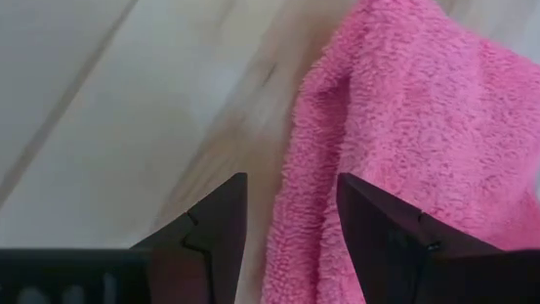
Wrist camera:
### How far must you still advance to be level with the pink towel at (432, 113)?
Around 2.8 cm.

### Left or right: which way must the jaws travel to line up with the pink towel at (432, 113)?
Right.

